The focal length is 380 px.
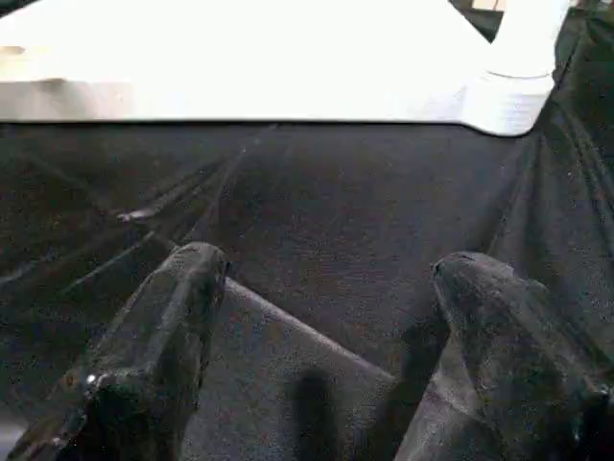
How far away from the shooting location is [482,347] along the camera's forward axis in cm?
8.6

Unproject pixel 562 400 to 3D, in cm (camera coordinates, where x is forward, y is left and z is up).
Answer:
(6.4, -4.4, -2.9)

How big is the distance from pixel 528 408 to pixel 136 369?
7.2 cm

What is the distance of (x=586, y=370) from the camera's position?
63 millimetres

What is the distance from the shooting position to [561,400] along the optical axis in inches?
2.54

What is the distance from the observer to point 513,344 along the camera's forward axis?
0.076 m

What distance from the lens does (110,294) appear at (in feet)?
0.626

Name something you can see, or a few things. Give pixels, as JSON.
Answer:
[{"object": "tabletop", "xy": [240, 58]}]

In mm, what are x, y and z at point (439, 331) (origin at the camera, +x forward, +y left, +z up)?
(173, -61, -45)

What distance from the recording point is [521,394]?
0.244ft

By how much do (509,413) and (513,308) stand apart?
2.2cm

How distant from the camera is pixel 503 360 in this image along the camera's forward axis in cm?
7.9

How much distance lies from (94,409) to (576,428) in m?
0.078

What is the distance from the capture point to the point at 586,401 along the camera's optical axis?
2.41 inches
